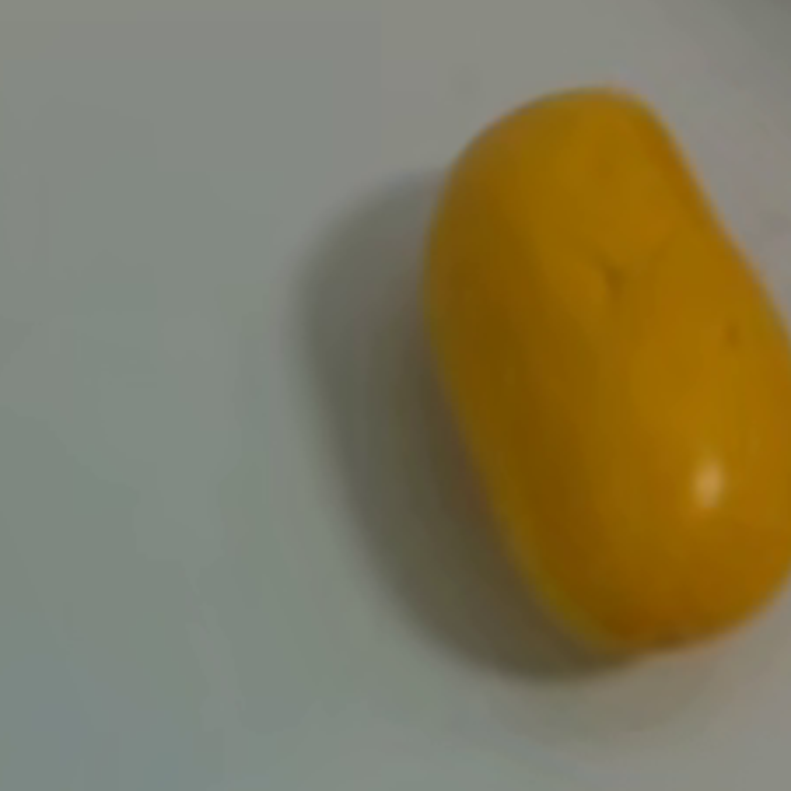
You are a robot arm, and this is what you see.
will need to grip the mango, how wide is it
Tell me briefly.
I'd put it at 2.3 inches.
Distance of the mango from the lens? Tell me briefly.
The depth is 14.1 inches.
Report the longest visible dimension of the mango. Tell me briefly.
I'd say 4.0 inches.
